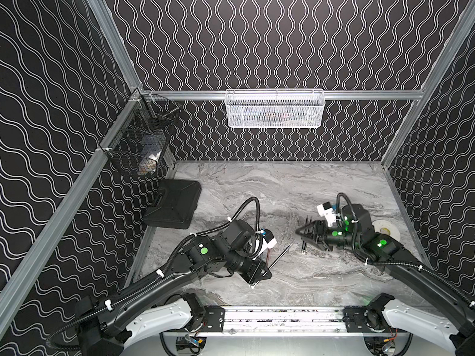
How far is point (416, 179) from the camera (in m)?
1.023
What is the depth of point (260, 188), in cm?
112.4
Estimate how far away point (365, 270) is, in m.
0.871
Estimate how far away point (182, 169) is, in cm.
120.3
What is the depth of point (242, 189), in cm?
111.6
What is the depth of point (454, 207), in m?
0.801
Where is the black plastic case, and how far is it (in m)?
(177, 199), 1.005 m
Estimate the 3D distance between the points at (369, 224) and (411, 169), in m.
0.649
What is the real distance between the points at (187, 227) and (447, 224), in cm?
101.1
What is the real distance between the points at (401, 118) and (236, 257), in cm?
99.4
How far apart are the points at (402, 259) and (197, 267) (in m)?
0.467
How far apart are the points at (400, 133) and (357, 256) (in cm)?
78.5
